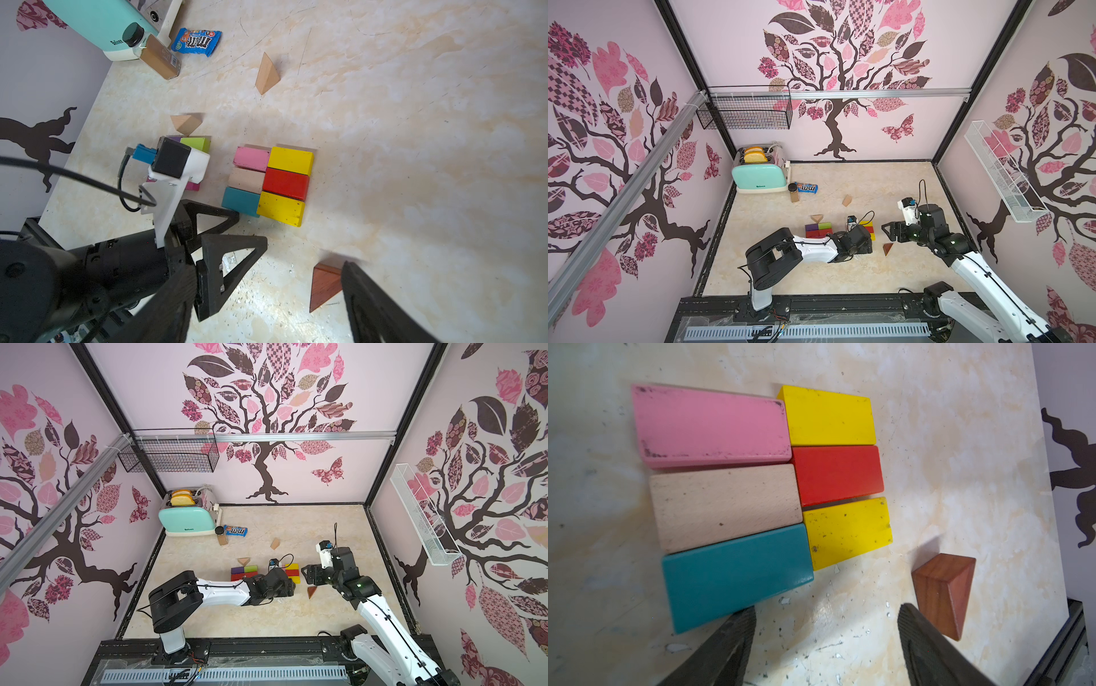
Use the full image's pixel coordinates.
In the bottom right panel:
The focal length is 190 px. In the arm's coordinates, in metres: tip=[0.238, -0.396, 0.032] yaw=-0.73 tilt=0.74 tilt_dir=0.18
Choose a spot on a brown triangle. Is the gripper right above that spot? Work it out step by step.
Brown triangle: at (943, 595)
Going straight down, the gripper lands at: (807, 601)
Gap right in the picture ≈ 0.099 m
Gap up in the picture ≈ -0.007 m (measured parallel to the ground, though from here the point appears above the landing spot)
Picture right, in the arm's axes = (cos(yaw), sin(yaw)) = (cos(-0.73), sin(-0.73)) = (0.745, -0.667)
Picture up, in the arm's axes = (-sin(yaw), cos(yaw)) = (0.667, 0.745)
Move = gap right * picture right + gap up * picture up = 0.099 * (0.745, -0.667) + (-0.007) * (0.667, 0.745) = (0.069, -0.071) m
Goal = tip + move = (0.238, -0.396) + (0.069, -0.071) = (0.307, -0.467) m
Distance to move = sqrt(0.069^2 + (-0.071)^2) = 0.099 m
Lined up (within 0.02 m)? 0.099 >= 0.02, so no
